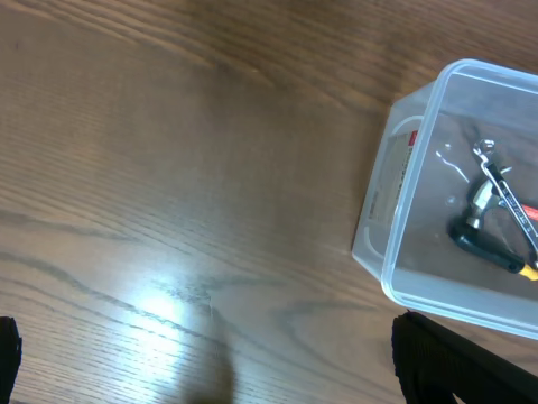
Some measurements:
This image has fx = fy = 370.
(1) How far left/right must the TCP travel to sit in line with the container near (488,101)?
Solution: Right 238 millimeters.
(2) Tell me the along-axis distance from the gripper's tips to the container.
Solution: About 254 millimeters.
